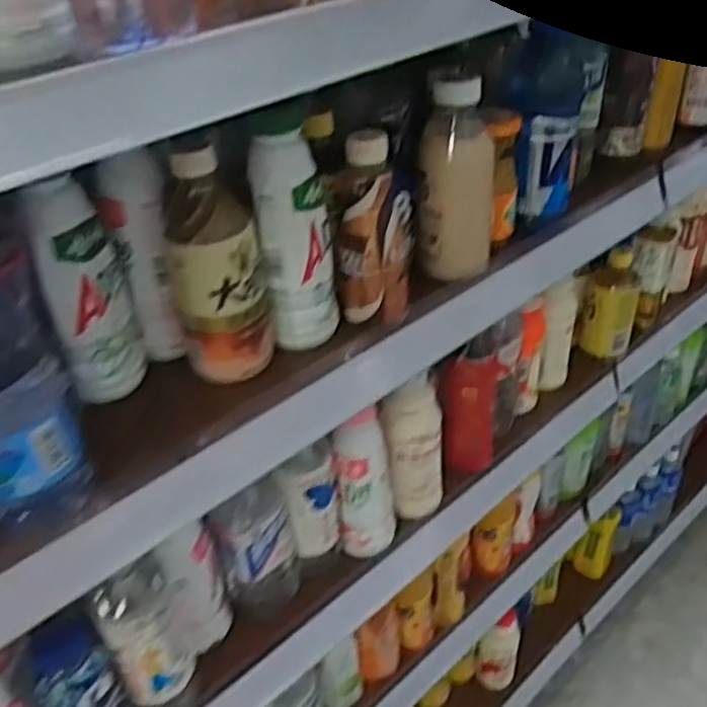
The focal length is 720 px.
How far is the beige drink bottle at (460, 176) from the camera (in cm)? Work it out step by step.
Endpoints: (457, 74), (454, 280)
Real size ≈ 18.6 cm
Apparent size = sqrt((457 - 454)^2 + (280 - 74)^2) = 206 px
Distance from the camera = focal length * real size / apparent size = 720 * 18.6 / 206 = 65.0 cm
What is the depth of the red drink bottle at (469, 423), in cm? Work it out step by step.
Endpoints: (471, 358), (466, 475)
Real size ≈ 13.8 cm
Apparent size = sqrt((471 - 466)^2 + (475 - 358)^2) = 117 px
Distance from the camera = focal length * real size / apparent size = 720 * 13.8 / 117 = 84.9 cm
